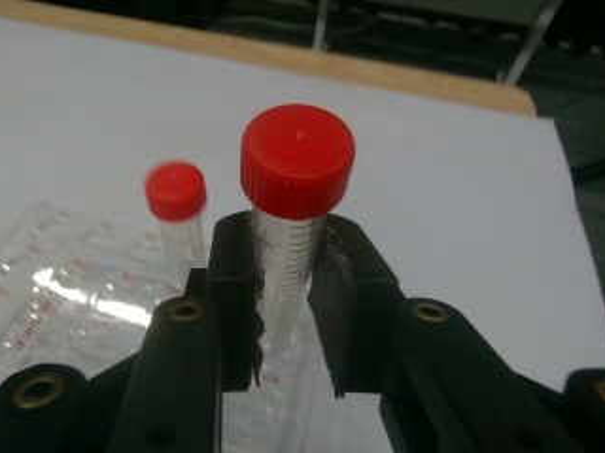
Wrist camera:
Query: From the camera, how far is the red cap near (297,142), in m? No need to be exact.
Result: around 0.06 metres
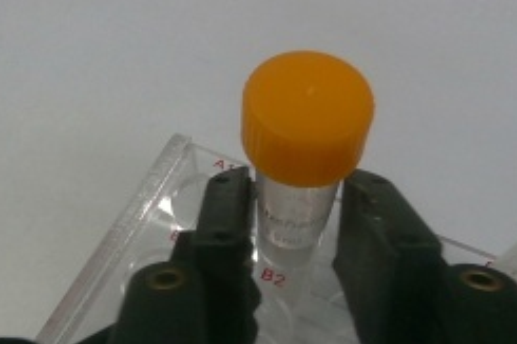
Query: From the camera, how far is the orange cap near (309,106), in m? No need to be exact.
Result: around 0.06 metres
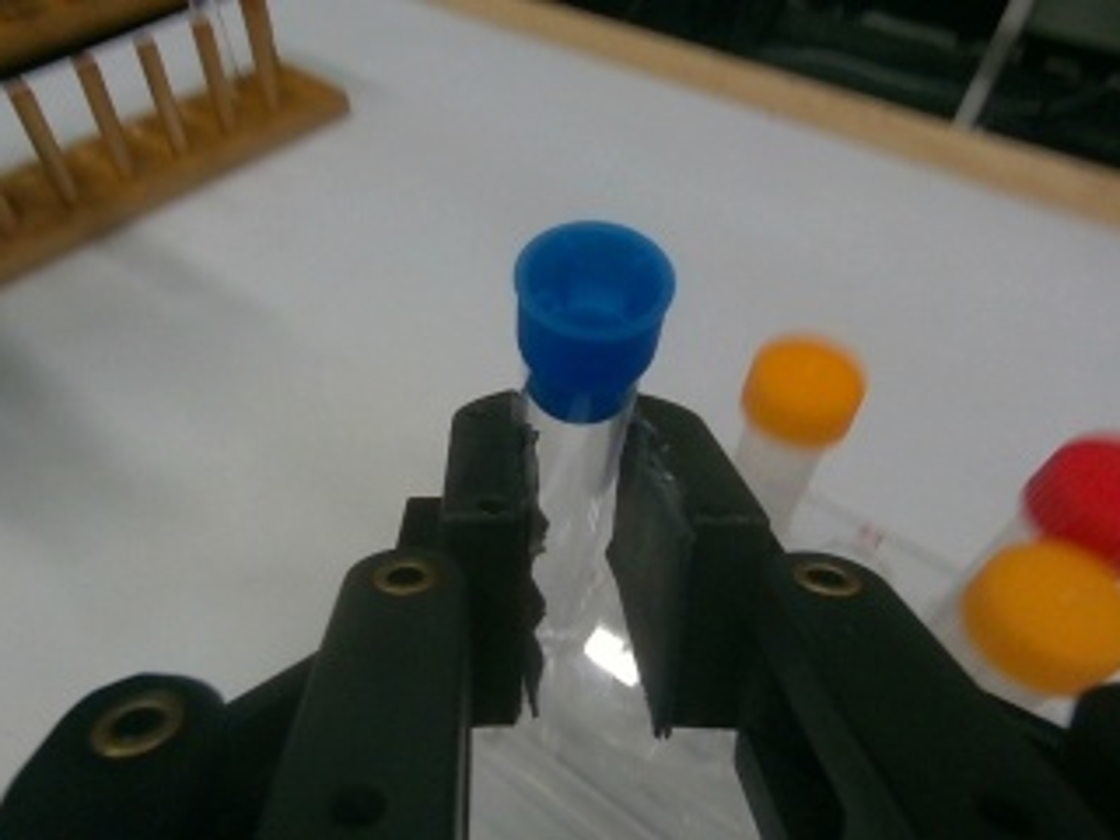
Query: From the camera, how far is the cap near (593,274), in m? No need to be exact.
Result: around 0.07 metres
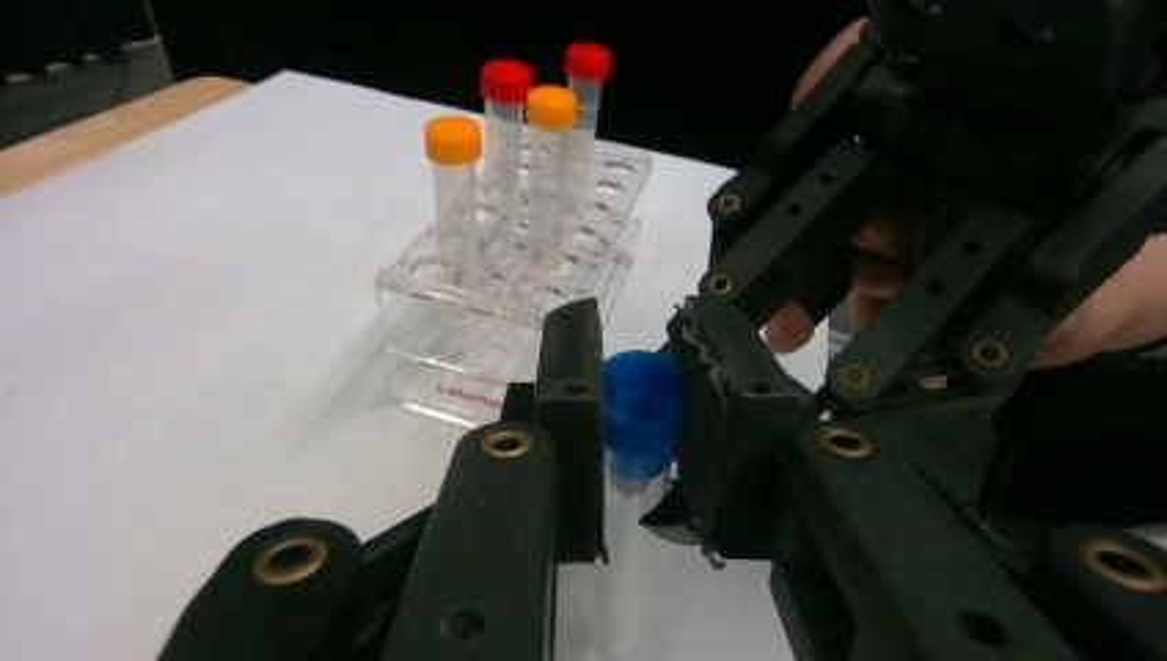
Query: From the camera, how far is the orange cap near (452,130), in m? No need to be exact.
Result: around 0.22 metres
